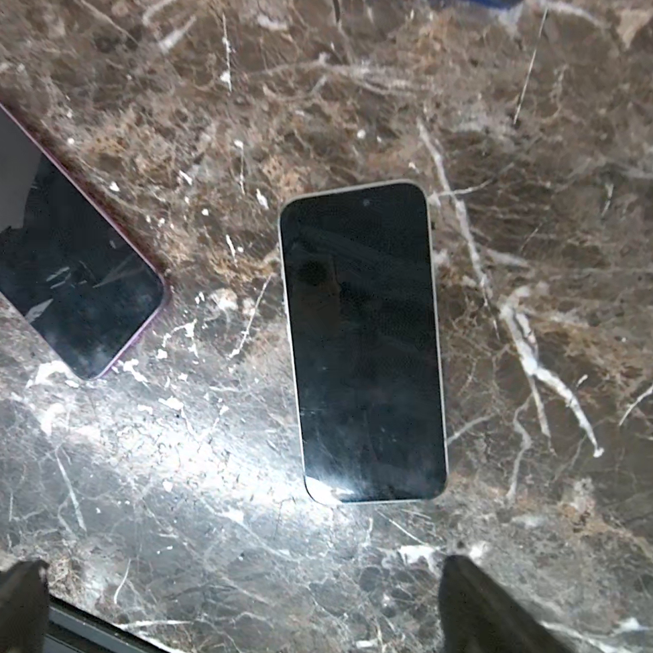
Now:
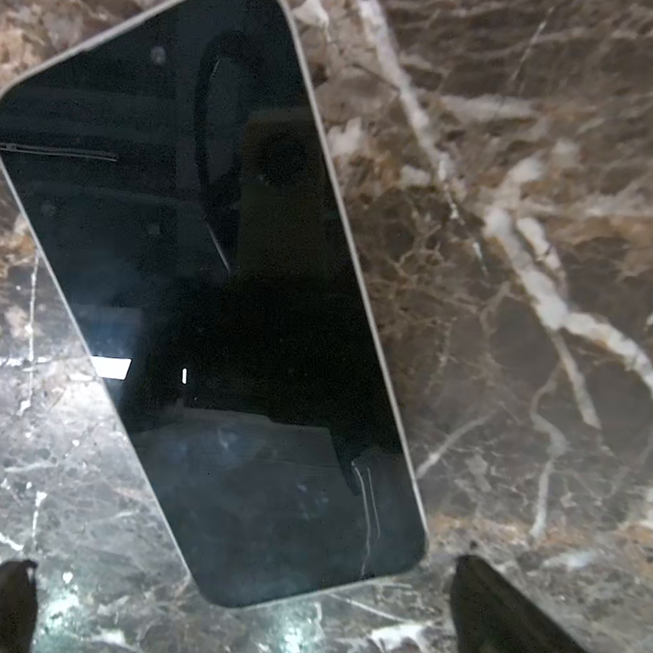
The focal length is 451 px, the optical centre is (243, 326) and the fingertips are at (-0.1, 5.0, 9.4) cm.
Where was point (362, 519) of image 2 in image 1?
[412, 458]
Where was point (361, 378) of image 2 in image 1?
[427, 374]
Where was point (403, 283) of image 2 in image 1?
[455, 332]
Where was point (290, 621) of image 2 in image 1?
[351, 528]
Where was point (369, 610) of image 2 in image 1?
[402, 530]
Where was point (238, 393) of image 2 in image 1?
[361, 365]
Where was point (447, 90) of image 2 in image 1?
[489, 246]
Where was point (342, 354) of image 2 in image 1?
[420, 358]
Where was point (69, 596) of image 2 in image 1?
[218, 480]
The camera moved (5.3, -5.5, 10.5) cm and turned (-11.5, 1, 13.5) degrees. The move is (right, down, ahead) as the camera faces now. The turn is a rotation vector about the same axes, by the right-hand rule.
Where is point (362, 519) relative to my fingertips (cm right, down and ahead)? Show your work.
In image 1: (412, 458)
Lens distortion: small
Corrected for the turn = (412, 458) rotated by (11.5, -1, -13.5) degrees = (413, 324)
Shift in y = 324 - 519 = -195 px
Pixels from centre = 324 - 326 = -2 px
Depth = (focal length * move down - pixels from centre * move ahead) / shift = (451 * (-5.5) - (-2) * 10.5) / (-195) = (-2480.5 - (-21)) / (-195) = -2459.5 / (-195) = 12.6 cm
Right of the camera ~ 3.3 cm
Down from the camera ~ 5.0 cm
From the fingertips = (right, down, depth) - fingertips = (3.3, 5.0, 12.6) - (-0.1, 5.0, 9.4) = (3.4, 0.0, 3.2) cm
Between the fingers? no
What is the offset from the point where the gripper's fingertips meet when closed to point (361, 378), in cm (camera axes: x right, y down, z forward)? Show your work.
In image 1: (427, 374)
Lens distortion: small
Corrected for the turn = (427, 374) rotated by (11.5, -1, -13.5) degrees = (415, 240)
Shift in y = 240 - 378 = -138 px
Pixels from centre = 240 - 326 = -86 px
Depth = (focal length * move down - pixels from centre * move ahead) / shift = (451 * (-5.5) - (-86) * 10.5) / (-138) = (-2480.5 - (-903)) / (-138) = -1577.5 / (-138) = 11.4 cm
Right of the camera = (x - centre x) * depth / focal length = (361 - 243) * 11.4 / 451 = 3.0 cm
Down from the camera = (y - centre y) * depth / focal length = (378 - 326) * 11.4 / 451 = 1.3 cm
From the fingertips = (right, down, depth) - fingertips = (3.0, 1.3, 11.4) - (-0.1, 5.0, 9.4) = (3.1, -3.7, 2.0) cm
Between the fingers? no
